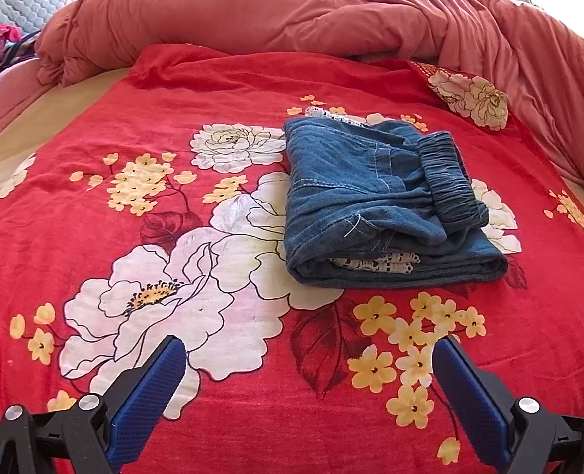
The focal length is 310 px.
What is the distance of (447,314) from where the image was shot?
0.188 metres

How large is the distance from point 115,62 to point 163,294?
0.674 metres

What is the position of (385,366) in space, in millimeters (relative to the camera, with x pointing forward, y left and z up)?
(158, -53, -74)

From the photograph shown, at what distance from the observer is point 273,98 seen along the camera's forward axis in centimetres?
43.9

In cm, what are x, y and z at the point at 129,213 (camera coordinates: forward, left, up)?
(24.1, 14.2, 2.2)

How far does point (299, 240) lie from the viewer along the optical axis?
18.0cm

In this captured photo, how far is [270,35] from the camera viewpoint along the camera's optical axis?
48.6cm

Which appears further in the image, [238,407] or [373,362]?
[373,362]

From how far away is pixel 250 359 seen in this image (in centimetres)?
15.7

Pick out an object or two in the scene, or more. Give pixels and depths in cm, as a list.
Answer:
- red floral blanket [218, 441]: 12.4 cm
- denim pants [387, 208]: 17.9 cm

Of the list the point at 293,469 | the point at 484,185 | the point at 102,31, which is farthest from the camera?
the point at 102,31

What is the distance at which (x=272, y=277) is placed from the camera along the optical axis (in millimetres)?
202

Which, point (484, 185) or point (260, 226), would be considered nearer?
point (260, 226)

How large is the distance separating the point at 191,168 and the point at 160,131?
0.296ft

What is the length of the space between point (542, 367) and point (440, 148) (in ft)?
0.651

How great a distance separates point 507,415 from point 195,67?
578mm

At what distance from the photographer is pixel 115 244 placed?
0.699 ft

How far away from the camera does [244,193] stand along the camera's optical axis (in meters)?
0.268
